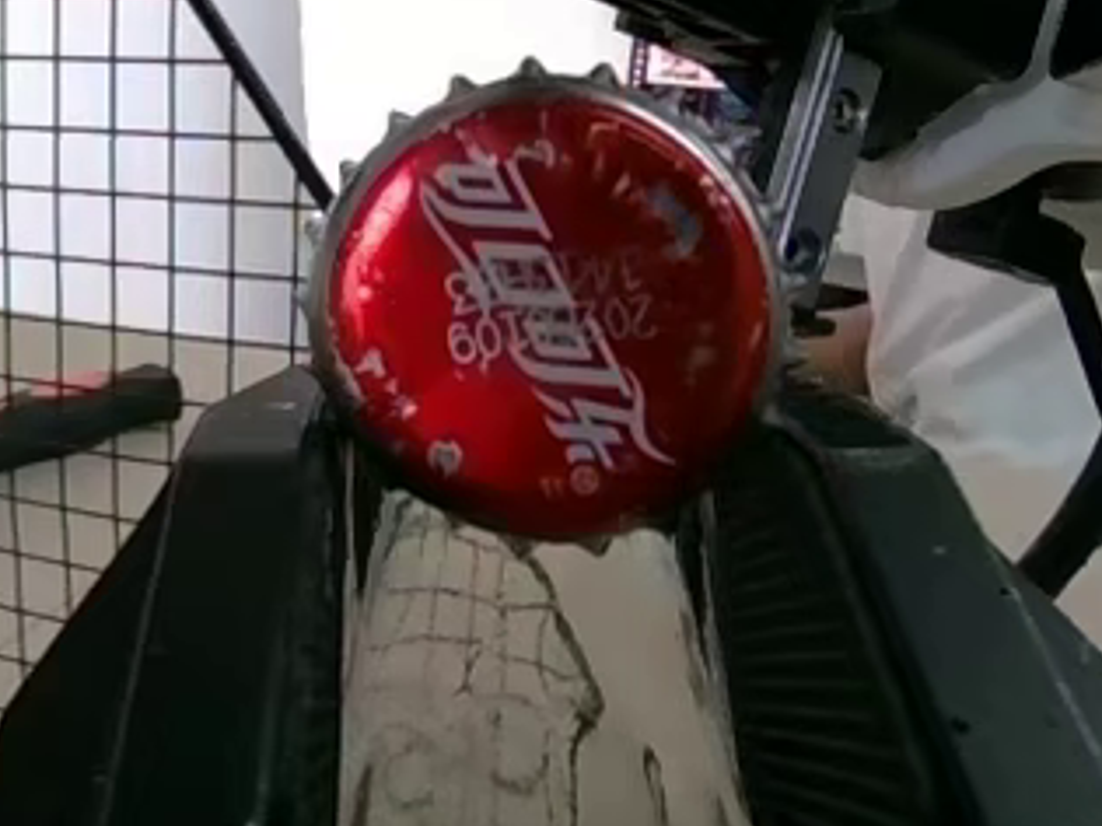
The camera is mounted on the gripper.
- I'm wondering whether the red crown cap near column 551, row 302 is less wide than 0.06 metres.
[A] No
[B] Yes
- B
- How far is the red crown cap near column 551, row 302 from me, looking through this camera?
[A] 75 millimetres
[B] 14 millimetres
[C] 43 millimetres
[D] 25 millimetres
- A
